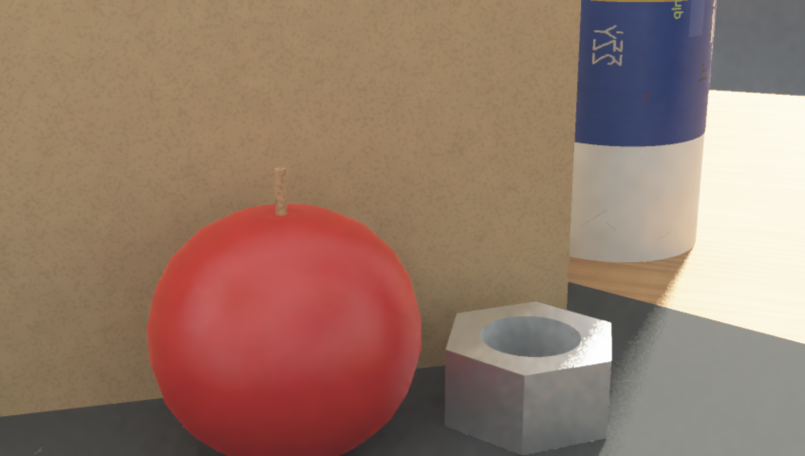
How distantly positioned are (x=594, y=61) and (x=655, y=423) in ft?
0.443

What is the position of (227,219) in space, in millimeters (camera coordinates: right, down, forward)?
(-39, -2, 255)

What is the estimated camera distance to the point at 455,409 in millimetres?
276

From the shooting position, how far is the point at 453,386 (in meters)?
0.274

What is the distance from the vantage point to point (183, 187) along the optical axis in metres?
0.279

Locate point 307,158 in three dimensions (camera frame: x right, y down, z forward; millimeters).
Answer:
(-23, -17, 285)

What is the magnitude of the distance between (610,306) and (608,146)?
57 millimetres

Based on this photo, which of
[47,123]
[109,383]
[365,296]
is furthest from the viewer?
[109,383]

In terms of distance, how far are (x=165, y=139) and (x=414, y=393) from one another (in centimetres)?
8.9

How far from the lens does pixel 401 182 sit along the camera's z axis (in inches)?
11.53

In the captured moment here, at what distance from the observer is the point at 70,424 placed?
28.1cm

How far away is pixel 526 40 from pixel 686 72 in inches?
4.11

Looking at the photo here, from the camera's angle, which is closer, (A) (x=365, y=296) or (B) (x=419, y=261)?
(A) (x=365, y=296)

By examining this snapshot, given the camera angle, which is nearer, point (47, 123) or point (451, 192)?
point (47, 123)

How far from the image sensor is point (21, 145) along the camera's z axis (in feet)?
0.874

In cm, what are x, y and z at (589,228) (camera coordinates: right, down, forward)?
(6.3, 0.0, 38.9)

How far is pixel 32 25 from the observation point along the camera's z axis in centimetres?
25.9

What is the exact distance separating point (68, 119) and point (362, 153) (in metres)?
0.070

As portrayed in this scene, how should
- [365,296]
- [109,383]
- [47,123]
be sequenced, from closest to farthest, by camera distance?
[365,296], [47,123], [109,383]

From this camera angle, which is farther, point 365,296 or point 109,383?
point 109,383

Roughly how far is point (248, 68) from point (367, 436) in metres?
0.090

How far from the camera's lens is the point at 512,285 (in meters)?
0.310

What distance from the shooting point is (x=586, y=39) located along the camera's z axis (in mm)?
371
